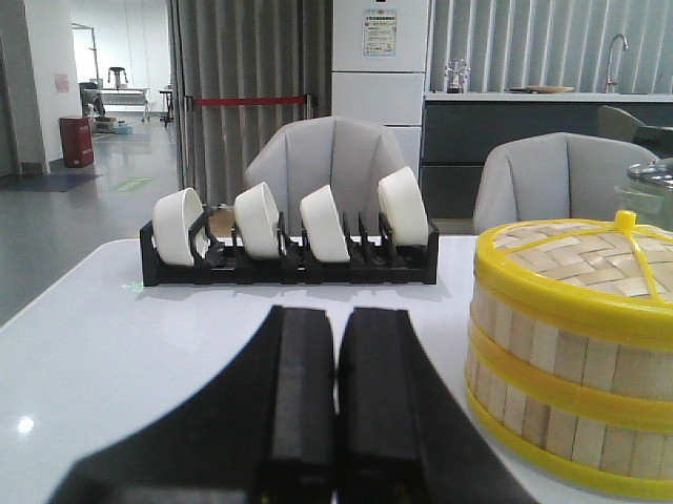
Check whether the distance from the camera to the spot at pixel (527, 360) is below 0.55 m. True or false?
True

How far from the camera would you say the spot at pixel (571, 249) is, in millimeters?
388 mm

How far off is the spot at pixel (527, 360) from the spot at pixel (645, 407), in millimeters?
75 mm

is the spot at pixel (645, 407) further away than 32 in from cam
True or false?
False

